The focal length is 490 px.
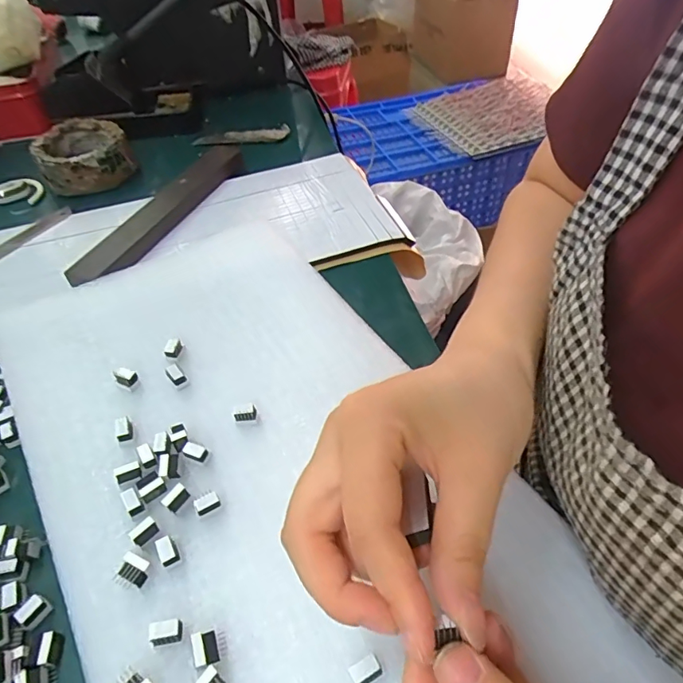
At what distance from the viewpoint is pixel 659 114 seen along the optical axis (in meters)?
0.183

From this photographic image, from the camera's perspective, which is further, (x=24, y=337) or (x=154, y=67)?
(x=154, y=67)

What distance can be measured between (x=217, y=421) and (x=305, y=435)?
51 mm

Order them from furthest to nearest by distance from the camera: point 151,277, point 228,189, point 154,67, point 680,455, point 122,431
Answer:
point 154,67
point 228,189
point 151,277
point 122,431
point 680,455

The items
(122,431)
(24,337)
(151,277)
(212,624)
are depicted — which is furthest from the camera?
(151,277)

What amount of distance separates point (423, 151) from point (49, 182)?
89.0 cm

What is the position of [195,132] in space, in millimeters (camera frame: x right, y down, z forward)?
(-162, -231, 544)

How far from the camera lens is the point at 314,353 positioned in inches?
12.46

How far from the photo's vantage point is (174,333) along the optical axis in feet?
1.064

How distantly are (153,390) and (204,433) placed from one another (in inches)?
1.82

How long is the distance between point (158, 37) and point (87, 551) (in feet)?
1.691

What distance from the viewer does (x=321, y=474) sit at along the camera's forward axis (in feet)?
0.597

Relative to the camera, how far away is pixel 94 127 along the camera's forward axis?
0.494 m

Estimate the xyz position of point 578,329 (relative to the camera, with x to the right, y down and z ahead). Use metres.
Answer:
(0.096, -0.005, 0.200)

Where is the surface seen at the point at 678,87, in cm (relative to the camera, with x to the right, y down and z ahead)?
(12.1, -9.1, 17.6)

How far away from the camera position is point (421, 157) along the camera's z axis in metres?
1.149

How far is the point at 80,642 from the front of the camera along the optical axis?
0.680 ft

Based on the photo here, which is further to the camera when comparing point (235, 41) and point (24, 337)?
point (235, 41)

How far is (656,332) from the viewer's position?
0.176 m

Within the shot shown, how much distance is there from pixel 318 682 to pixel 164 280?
27.1 centimetres

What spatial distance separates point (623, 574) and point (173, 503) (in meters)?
0.194

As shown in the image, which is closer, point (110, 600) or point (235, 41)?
point (110, 600)

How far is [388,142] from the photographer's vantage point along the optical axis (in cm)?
119.8
